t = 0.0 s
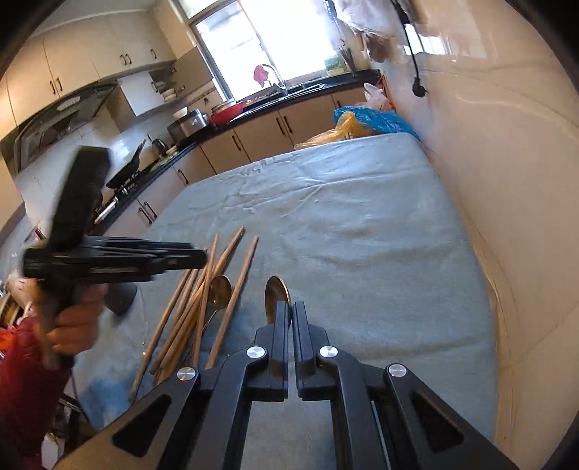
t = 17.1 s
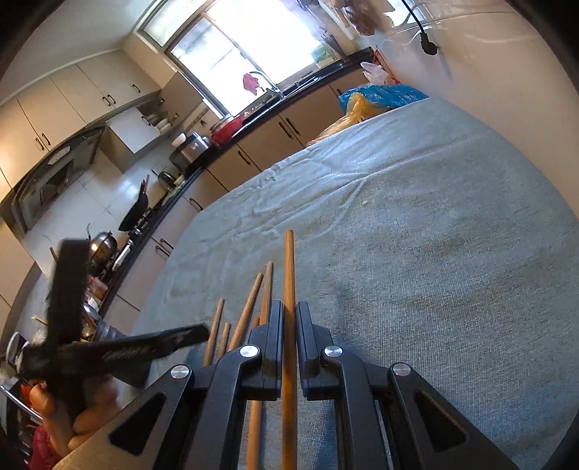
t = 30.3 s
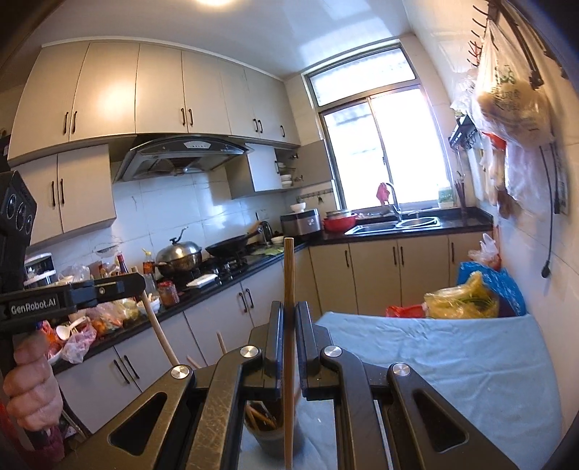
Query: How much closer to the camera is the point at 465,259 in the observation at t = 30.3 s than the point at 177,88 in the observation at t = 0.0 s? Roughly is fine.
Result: 54 cm
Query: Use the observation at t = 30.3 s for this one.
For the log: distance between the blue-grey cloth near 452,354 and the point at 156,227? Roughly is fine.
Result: 165 cm
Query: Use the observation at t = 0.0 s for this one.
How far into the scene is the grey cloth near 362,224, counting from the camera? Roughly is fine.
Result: 26 cm
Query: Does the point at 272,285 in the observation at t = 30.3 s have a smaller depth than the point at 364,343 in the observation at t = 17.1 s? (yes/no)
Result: No
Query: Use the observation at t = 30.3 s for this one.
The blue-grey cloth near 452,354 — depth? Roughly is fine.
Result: 36 cm
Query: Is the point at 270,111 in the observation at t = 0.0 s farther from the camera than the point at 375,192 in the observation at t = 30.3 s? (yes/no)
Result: No
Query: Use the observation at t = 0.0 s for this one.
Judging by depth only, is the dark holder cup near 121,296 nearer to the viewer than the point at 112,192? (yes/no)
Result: Yes
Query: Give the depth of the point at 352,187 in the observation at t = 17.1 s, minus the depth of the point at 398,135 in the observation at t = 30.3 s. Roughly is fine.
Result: -142 cm
